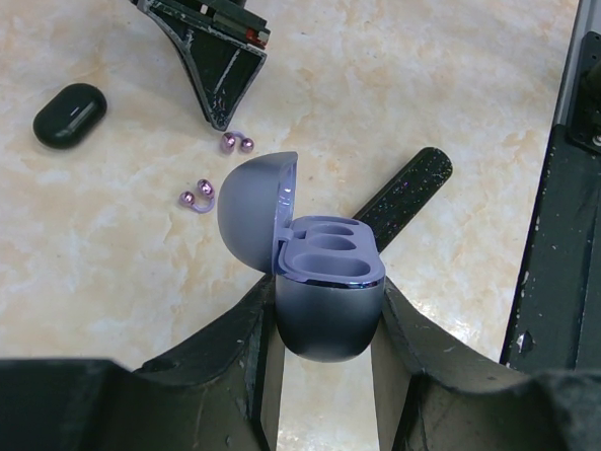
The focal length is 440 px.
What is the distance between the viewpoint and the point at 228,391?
7.1cm

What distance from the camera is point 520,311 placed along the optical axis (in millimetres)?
394

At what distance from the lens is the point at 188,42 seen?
1.118 feet

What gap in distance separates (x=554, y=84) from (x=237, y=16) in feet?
1.34

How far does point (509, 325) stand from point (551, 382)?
405 mm

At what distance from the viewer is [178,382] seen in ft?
0.20

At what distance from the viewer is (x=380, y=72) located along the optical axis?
1.588ft

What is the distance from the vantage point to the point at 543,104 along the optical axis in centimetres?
50.7

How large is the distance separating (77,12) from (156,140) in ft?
0.55

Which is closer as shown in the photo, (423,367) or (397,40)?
(423,367)

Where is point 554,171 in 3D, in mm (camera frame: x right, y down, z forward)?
(281, -59, 465)

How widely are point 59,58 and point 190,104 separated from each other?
12.9cm

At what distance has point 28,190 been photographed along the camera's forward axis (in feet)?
1.22

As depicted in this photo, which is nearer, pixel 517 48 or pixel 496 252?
pixel 496 252

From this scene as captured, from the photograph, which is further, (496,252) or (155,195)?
(496,252)

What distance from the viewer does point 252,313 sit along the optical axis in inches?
4.12

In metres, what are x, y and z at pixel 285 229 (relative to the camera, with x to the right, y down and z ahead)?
(-0.004, 0.001, 0.116)

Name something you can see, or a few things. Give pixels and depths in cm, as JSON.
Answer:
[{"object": "purple case", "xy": [326, 324], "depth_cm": 10.2}]
